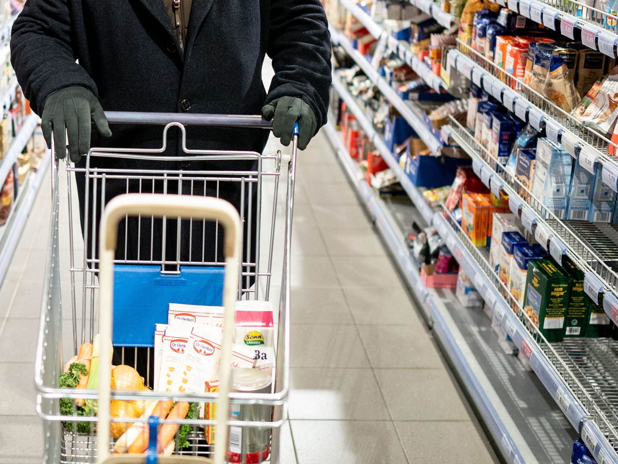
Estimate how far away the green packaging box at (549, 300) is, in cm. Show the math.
Endpoints: (550, 259), (546, 339)
Physical size ~ 27.3 cm
Size in pixels = sqrt((550 - 546)**2 + (339 - 259)**2) = 80 px
Focal length ~ 930 px
Depth = focal length * physical size / size in pixels = 930 * 27.3 / 80 = 317.4 cm
